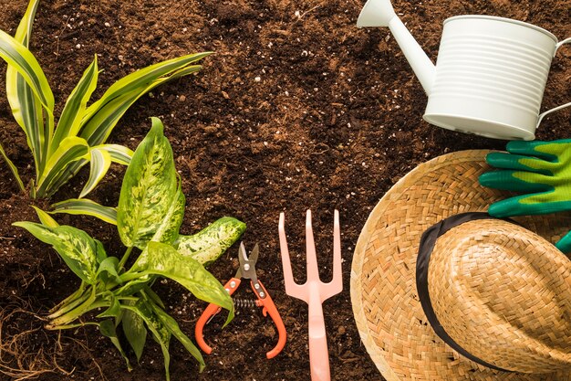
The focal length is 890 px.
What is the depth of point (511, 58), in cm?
101.1
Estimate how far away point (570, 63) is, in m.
1.171
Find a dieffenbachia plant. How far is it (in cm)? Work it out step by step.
Location: (152, 260)
Edges: (107, 335), (161, 123)
Apparent span = sqrt((161 - 107)^2 + (335 - 123)^2) = 219 px
Actual span ≈ 25.1 cm
Depth = focal length * actual span / apparent span = 890 * 25.1 / 219 = 102.0 cm
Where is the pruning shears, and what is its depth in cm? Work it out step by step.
Location: (259, 301)
Edges: (209, 354), (256, 244)
Apparent span = sqrt((256 - 209)^2 + (354 - 244)^2) = 120 px
Actual span ≈ 15.2 cm
Depth = focal length * actual span / apparent span = 890 * 15.2 / 120 = 112.7 cm
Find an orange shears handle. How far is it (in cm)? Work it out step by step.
Location: (210, 314)
Edges: (198, 345), (233, 278)
Apparent span = sqrt((233 - 198)^2 + (345 - 278)^2) = 76 px
Actual span ≈ 9.7 cm
Depth = focal length * actual span / apparent span = 890 * 9.7 / 76 = 113.6 cm
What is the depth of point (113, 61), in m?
1.173
